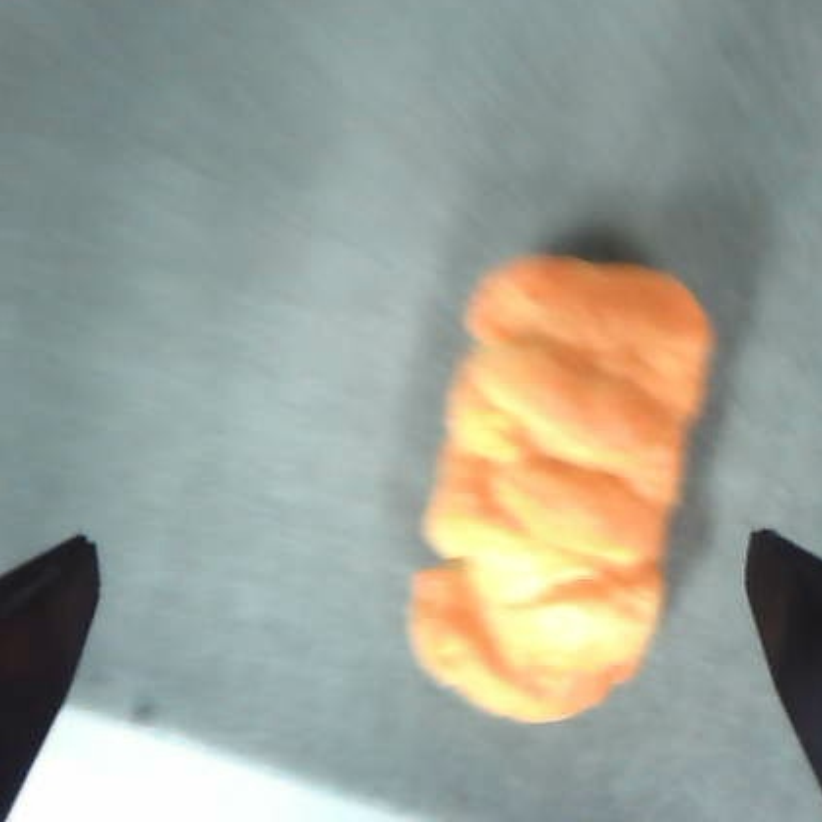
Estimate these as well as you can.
Query: Tell me the sideways offset of the bread at column 566, row 478 relative to the end effector. (Unit: metres)
Result: 0.033 m right
Query: How far away does the bread at column 566, row 478 sit from the point where this was shot? (Unit: metres)
Result: 0.207 m
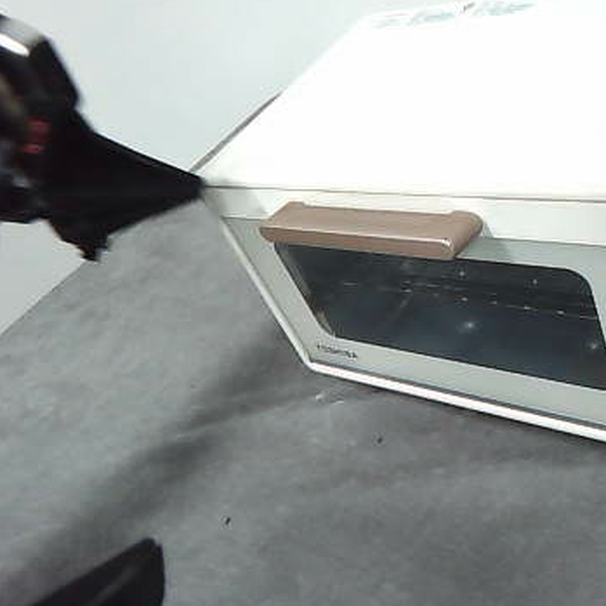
Query: Tell me the sideways offset of the oven at column 559, row 115 relative to the end effector. (Unit: metres)
Result: 0.078 m right
Query: How far away does the oven at column 559, row 115 sit from the point where this was shot? (Unit: metres)
Result: 0.384 m
